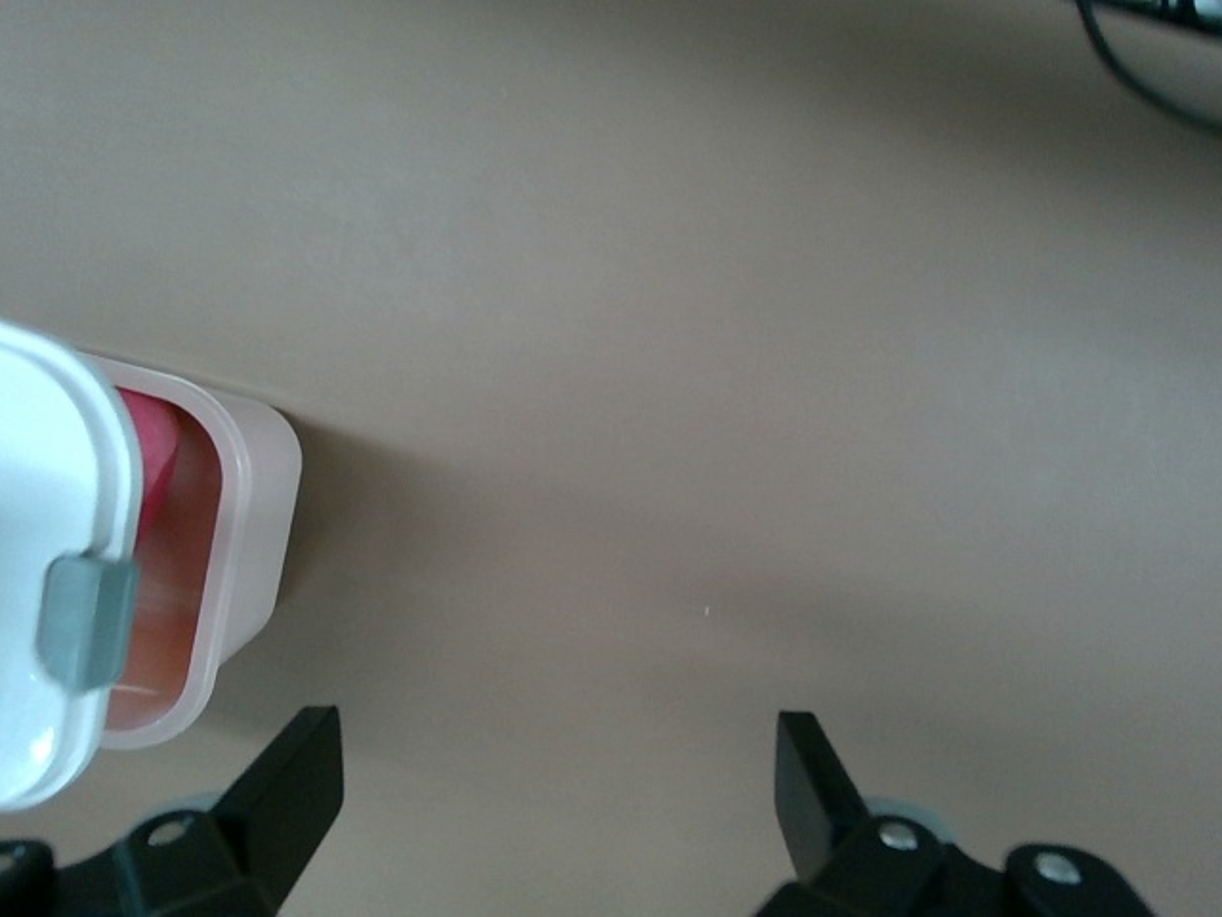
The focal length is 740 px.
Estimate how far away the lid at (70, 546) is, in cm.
37.0
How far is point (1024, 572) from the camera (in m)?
0.570
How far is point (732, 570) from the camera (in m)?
0.576
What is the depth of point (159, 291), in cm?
56.6
